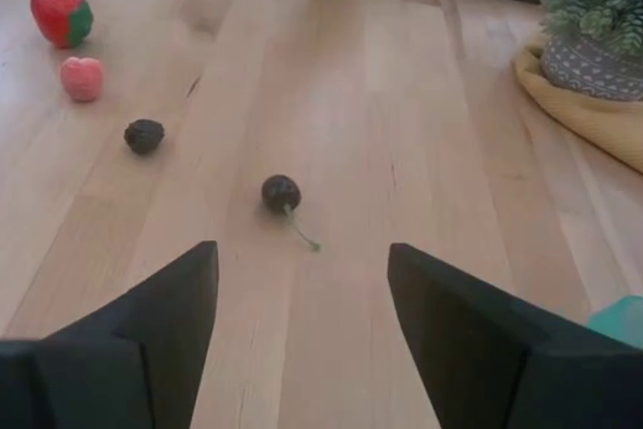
Relative to the end effector, the dark berry near x=145, y=130 falls on the left.
In the gripper's forward direction, the gap from the tips to the dark berry near x=145, y=130 measures 17.3 centimeters.
